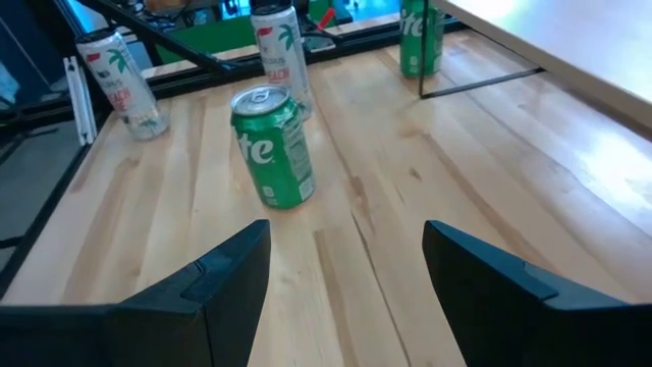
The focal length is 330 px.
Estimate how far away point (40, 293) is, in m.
0.327
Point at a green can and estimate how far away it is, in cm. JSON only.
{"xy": [266, 112], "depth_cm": 28.7}
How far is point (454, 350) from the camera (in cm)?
23.7
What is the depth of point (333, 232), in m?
0.332
